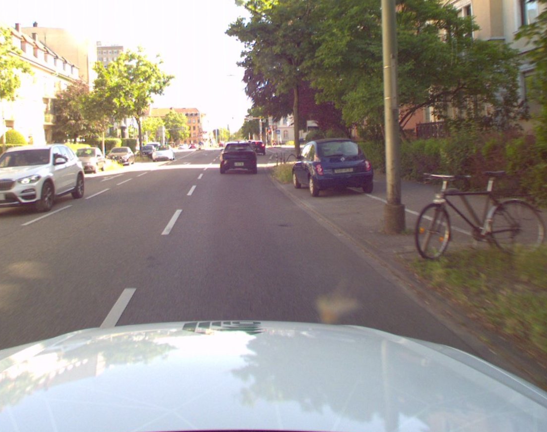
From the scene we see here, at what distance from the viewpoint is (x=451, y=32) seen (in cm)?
1821

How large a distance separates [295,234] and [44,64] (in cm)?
4977

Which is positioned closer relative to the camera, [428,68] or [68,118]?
[428,68]

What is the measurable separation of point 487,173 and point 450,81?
483 inches

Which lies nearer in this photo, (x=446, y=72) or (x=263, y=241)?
(x=263, y=241)

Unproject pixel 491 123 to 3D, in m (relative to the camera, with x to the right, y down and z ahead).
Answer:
(9.76, -4.26, 22.77)

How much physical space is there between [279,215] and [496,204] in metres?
4.52

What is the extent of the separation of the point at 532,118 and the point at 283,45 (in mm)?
10819

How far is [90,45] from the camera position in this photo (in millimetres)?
69766

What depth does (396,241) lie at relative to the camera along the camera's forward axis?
736 centimetres

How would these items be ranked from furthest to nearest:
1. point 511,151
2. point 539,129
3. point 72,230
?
point 511,151 → point 539,129 → point 72,230

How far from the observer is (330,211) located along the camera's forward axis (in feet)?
34.6

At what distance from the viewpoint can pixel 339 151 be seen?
45.7 ft

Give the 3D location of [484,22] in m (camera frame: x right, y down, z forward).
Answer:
(9.69, -8.88, 22.46)

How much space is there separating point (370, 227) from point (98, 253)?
4651mm

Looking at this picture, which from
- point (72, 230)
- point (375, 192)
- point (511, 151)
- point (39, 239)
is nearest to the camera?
point (39, 239)

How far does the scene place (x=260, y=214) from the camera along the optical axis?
10.3 m

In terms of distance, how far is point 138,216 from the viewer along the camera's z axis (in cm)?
973

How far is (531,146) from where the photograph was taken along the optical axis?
1032 cm

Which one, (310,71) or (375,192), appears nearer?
(375,192)

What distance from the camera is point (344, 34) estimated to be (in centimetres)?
1566

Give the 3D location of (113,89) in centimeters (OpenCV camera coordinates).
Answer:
(-1075, -829, 3011)

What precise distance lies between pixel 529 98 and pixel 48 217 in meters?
9.70
